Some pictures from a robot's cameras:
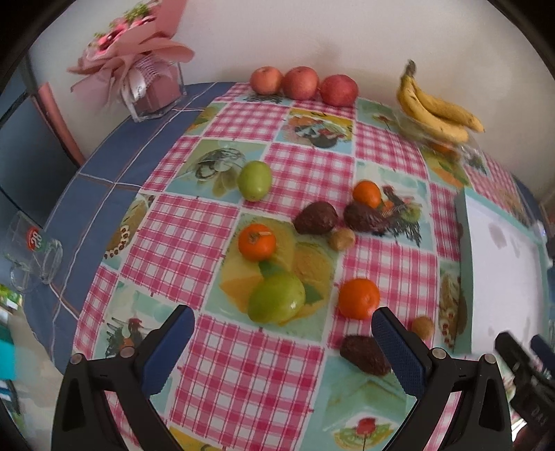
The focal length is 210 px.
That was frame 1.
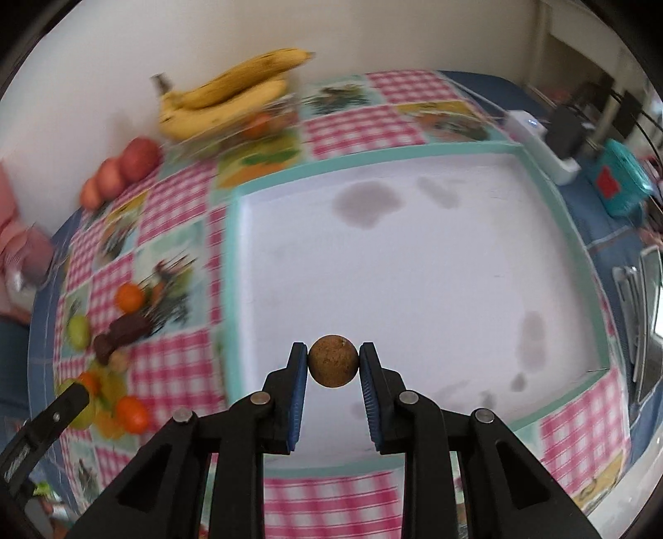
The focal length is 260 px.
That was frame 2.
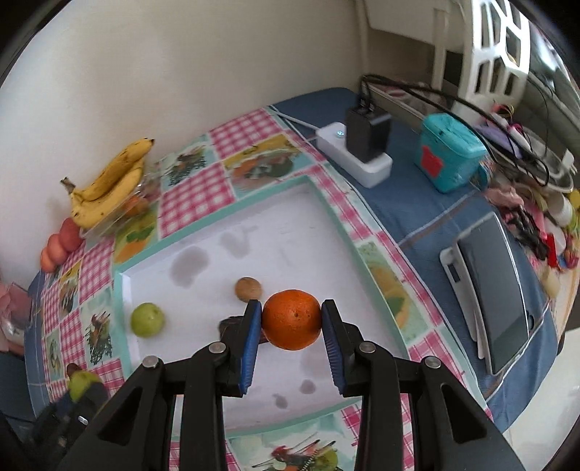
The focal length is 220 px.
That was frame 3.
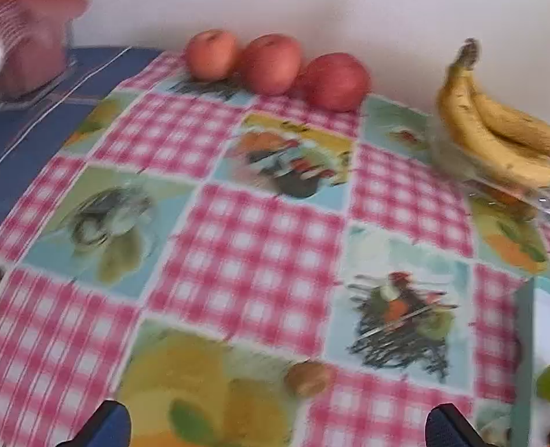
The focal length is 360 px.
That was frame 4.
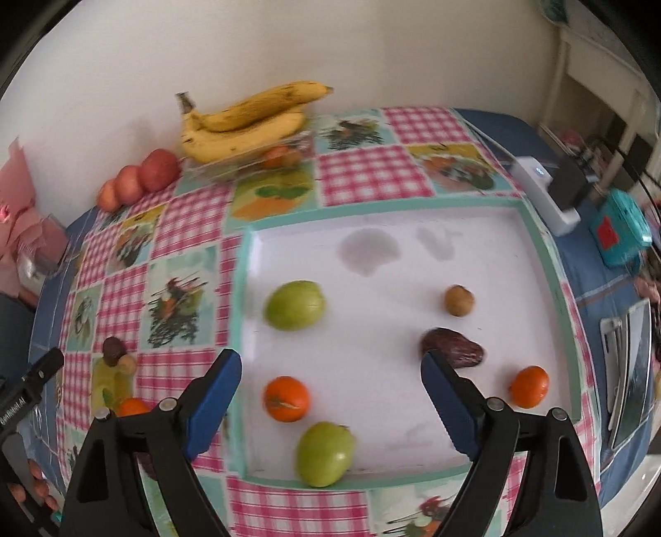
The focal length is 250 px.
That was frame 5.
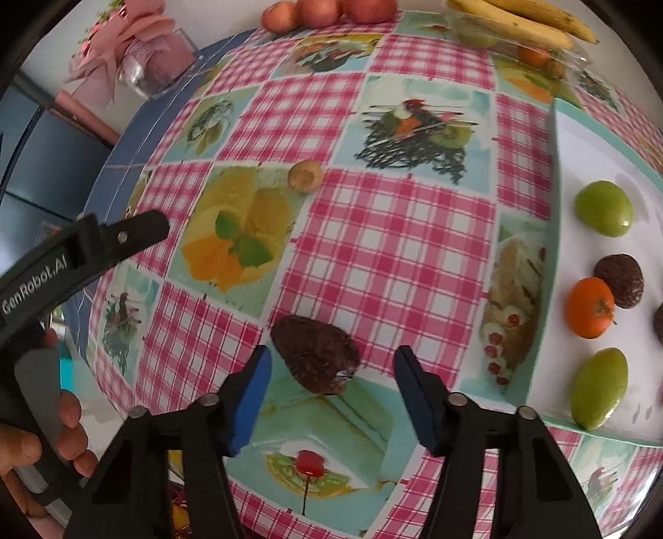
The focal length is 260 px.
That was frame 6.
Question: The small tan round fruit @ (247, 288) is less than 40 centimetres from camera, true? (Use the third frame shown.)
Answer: yes

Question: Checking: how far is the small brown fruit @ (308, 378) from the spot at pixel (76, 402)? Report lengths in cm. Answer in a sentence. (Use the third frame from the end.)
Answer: It's about 14.5 centimetres.

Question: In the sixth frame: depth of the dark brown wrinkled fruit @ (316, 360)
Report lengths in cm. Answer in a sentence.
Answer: It's roughly 11.8 centimetres from the lens.

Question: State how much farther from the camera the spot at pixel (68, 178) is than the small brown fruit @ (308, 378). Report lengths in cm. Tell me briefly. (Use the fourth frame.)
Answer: Roughly 10.2 centimetres.

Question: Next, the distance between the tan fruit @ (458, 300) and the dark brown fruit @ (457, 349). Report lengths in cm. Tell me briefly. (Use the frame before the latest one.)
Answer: approx 4.1 centimetres

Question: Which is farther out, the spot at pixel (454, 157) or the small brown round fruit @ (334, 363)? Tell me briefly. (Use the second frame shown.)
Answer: The spot at pixel (454, 157), I'd say.

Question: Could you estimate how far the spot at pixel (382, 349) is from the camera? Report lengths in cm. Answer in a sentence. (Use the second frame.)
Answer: It's about 16.8 centimetres away.

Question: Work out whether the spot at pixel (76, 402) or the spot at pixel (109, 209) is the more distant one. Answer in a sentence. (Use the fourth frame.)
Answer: That's the spot at pixel (109, 209).

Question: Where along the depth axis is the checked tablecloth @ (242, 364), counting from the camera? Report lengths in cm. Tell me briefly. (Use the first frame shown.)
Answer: Roughly 16.5 centimetres from the viewpoint.

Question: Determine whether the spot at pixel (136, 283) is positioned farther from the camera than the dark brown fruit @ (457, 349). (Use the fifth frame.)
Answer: yes

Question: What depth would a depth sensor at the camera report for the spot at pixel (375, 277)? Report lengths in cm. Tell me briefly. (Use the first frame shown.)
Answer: About 20.1 centimetres.

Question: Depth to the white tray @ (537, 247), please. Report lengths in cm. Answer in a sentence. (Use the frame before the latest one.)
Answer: I'd estimate 18.6 centimetres.

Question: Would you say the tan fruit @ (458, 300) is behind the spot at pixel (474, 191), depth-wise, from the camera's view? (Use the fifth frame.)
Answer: no

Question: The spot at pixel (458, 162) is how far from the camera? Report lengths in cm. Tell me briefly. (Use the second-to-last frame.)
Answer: Roughly 27.6 centimetres.

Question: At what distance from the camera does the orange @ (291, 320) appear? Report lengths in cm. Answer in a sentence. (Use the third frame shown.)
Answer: I'd say 11.3 centimetres.

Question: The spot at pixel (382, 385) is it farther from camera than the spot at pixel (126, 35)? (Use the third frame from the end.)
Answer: no

